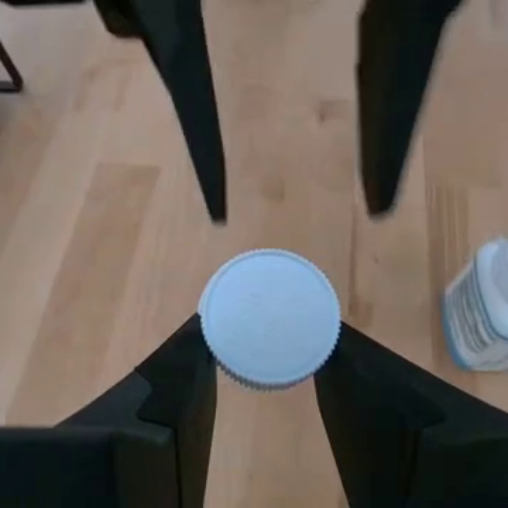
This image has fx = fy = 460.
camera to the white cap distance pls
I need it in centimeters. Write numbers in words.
eight centimetres
